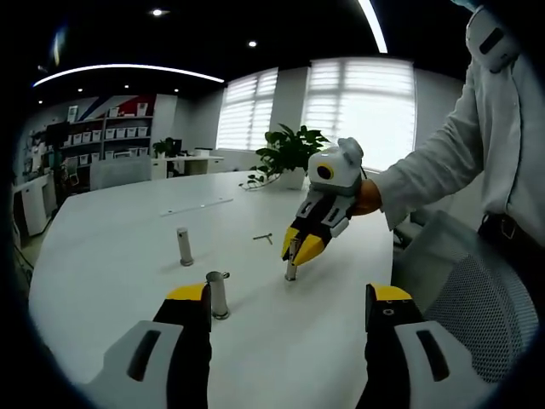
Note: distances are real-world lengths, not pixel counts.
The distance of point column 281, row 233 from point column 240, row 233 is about 0.10 metres.
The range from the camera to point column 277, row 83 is 2.74 metres.
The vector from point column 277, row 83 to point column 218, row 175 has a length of 2.63 metres.
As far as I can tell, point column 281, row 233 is 0.44 metres from the camera.
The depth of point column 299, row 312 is 0.21 metres.
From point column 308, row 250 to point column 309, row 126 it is 2.72 metres.
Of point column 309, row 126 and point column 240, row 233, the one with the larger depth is point column 309, row 126.
